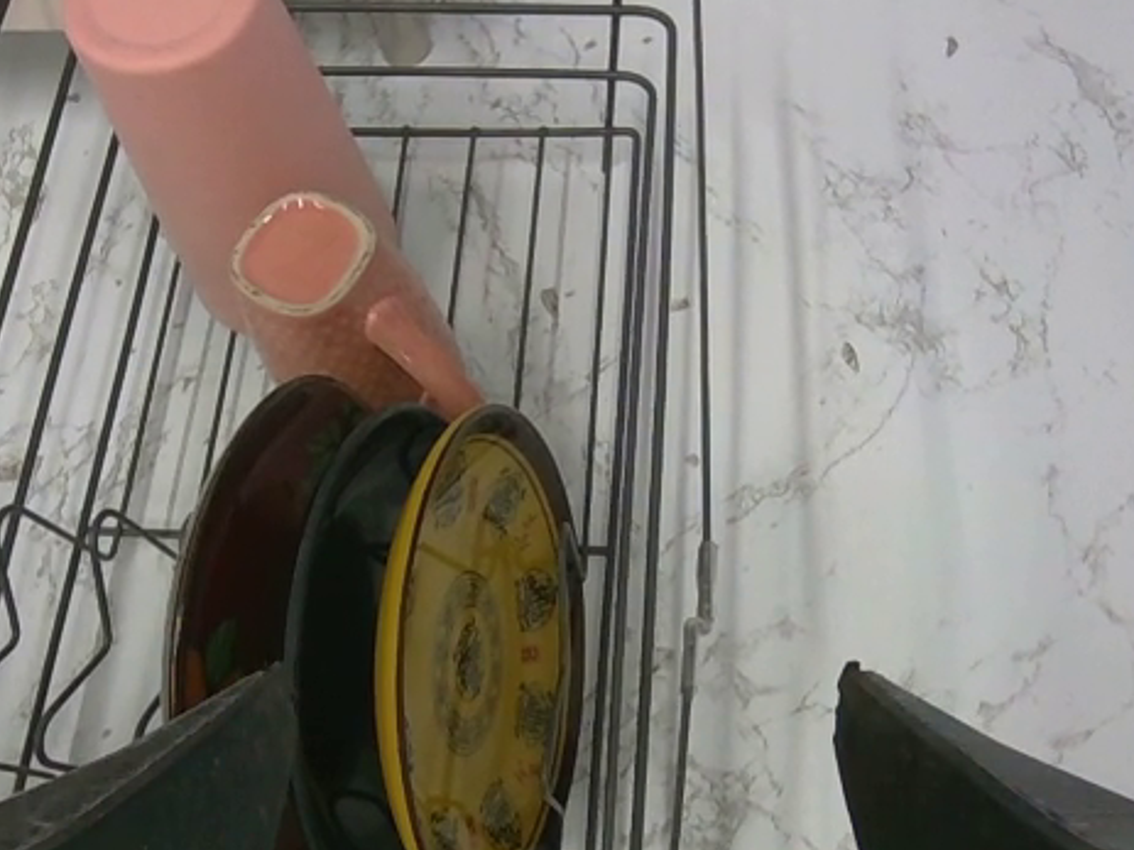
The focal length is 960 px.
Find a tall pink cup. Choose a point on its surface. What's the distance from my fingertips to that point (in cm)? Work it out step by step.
Where the fingertips would meet: pixel (561, 694), depth ≈ 14.9 cm
Tall pink cup: pixel (226, 118), depth ≈ 29.1 cm
Forward = object depth − fingertip depth = 29.1 − 14.9 = 14.2 cm
Right of the fingertips ≈ -10.4 cm
Down from the fingertips ≈ -15.6 cm
Straight-line distance = √(forward² + right² + down²) = √(14.2² + (-10.4)² + (-15.6)²) = 23.5 cm
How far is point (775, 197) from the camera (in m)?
0.42
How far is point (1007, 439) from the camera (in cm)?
38.0
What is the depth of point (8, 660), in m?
0.38
